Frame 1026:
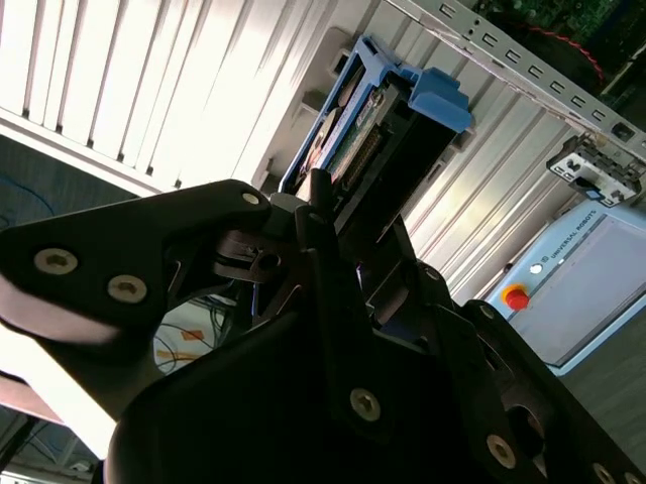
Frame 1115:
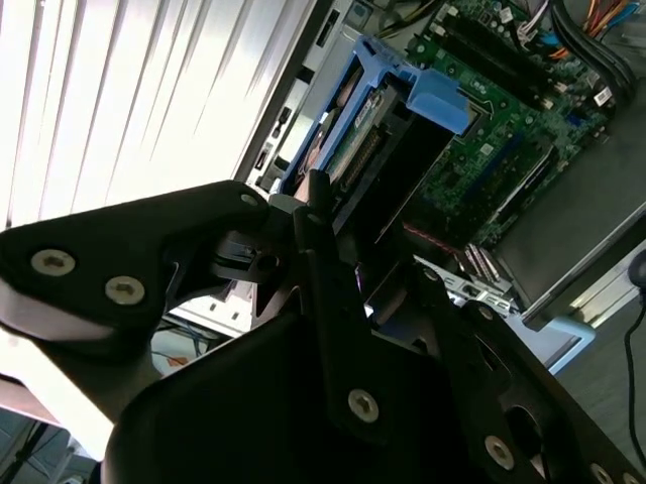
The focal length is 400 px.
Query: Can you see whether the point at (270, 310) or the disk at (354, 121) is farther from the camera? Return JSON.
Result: {"result": "disk at (354, 121)"}
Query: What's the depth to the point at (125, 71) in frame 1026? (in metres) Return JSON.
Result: {"result_m": 0.466}
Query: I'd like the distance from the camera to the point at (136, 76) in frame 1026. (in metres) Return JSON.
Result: {"result_m": 0.470}
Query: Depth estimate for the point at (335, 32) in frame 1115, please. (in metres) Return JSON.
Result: {"result_m": 0.289}
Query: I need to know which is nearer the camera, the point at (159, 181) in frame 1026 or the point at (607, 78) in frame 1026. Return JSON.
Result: {"result": "point at (607, 78) in frame 1026"}
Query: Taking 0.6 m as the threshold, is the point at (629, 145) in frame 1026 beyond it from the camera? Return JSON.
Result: {"result": false}
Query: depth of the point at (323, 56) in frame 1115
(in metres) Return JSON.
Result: {"result_m": 0.301}
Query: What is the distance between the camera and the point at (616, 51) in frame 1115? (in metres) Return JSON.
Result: {"result_m": 0.405}
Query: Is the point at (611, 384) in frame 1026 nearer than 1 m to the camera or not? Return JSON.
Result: {"result": false}
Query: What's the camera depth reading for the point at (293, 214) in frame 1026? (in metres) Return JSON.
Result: {"result_m": 0.120}
